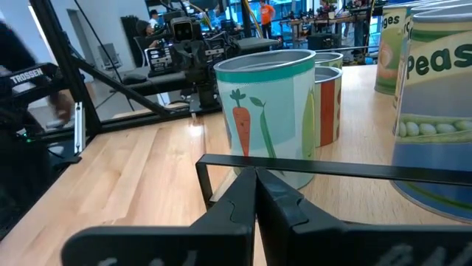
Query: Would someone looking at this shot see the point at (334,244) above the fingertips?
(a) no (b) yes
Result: a
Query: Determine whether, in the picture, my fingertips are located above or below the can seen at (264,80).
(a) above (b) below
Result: b
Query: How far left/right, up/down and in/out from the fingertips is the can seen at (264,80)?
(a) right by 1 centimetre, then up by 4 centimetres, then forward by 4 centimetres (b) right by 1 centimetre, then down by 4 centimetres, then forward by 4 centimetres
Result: a
